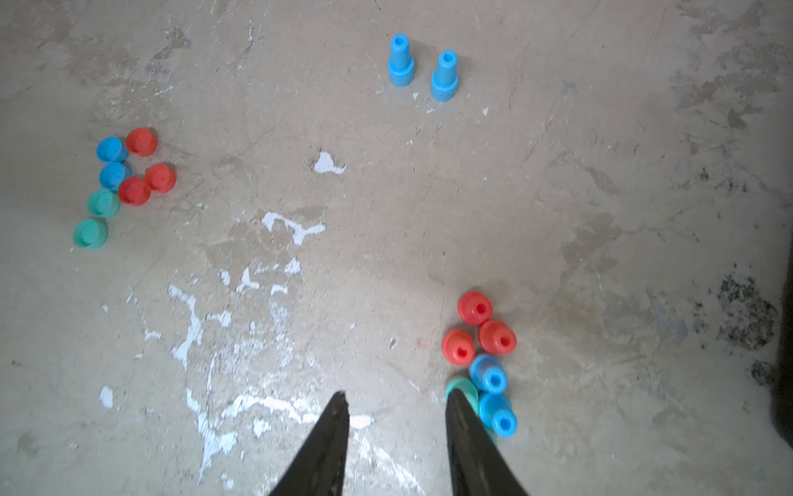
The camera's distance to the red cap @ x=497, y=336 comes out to 0.205m.
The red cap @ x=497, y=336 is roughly 0.027m across.
